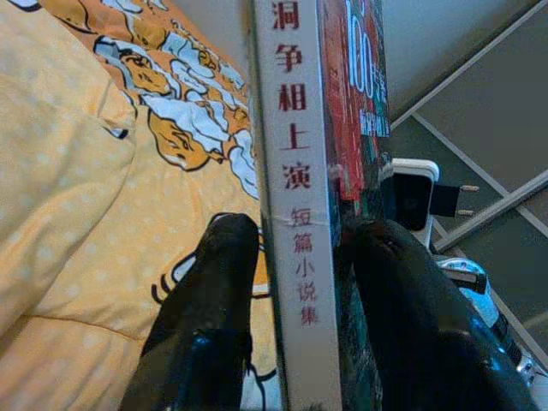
- Estimate the camera's range to the point at [197, 52]. (in millimetres)
- Approx. 965 millimeters.
- Looking at this photo, what's the depth of the point at [219, 72] in millimetres?
- Approx. 1073 millimeters.
- How far is the point at [65, 51] beyond the point at [27, 218] as seen from the camera in millimetres?
- Approx. 144 millimeters.
- Along the viewing direction, how far away is the point at [340, 394] in millimetres?
- Approx. 73 millimeters.
- Tell which is farther away: the point at [234, 223] or the point at [282, 67].
- The point at [234, 223].
